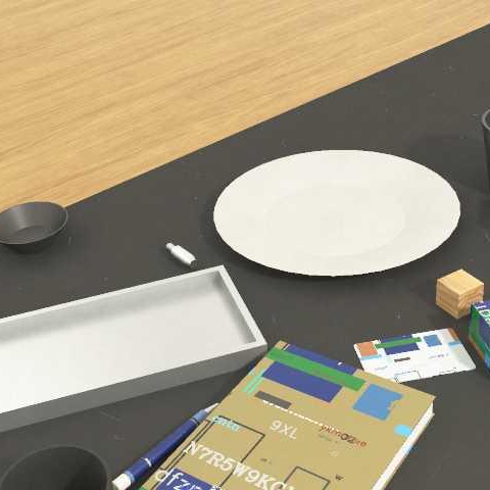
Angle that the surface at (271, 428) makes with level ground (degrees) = 0 deg
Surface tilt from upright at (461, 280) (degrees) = 90 deg
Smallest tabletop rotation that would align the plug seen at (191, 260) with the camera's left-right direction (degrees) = 52 deg
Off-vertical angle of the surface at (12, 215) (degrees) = 37 deg
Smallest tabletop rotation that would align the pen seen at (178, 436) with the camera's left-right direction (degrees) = 49 deg
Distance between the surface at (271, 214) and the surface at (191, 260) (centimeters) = 11.8 centimetres
